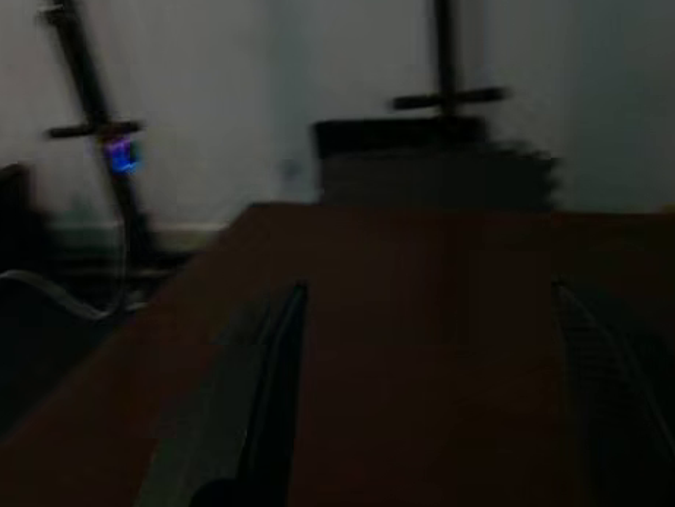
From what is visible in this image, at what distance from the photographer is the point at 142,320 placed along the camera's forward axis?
1.483 ft

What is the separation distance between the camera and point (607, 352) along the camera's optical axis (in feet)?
0.284

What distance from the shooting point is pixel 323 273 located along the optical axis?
475 millimetres

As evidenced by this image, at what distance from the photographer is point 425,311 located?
409 millimetres

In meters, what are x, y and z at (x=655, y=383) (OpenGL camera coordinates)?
(0.042, -0.017, -0.078)

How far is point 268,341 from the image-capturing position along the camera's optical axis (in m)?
0.084

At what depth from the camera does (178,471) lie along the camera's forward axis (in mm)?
70

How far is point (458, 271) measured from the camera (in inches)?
17.73

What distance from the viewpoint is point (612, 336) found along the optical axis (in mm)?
87

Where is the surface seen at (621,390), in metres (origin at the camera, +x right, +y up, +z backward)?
(0.039, -0.019, -0.081)

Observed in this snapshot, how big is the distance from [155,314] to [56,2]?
3.505 feet

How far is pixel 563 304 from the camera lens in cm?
10.1

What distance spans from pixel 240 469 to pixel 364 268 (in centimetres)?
40.6

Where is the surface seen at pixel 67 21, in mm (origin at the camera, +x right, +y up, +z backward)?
(-568, 492, -1254)
